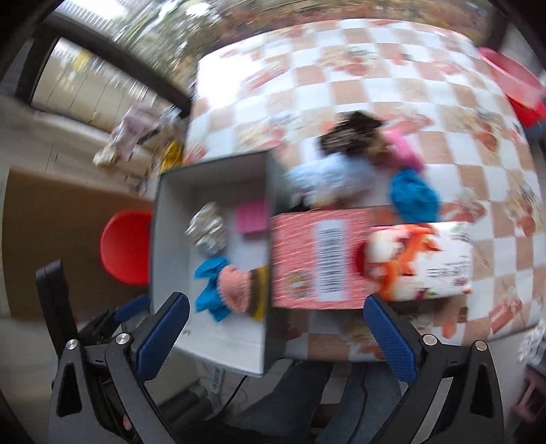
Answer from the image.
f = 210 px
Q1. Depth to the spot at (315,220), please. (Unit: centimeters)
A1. about 16.2cm

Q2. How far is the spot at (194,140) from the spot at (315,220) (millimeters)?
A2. about 378mm

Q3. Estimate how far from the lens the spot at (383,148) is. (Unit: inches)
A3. about 9.8in

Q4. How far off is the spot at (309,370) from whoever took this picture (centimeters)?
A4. about 47.8cm

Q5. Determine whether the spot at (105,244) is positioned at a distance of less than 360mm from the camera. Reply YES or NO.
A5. NO

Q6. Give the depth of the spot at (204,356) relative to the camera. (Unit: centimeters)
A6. about 25.0cm

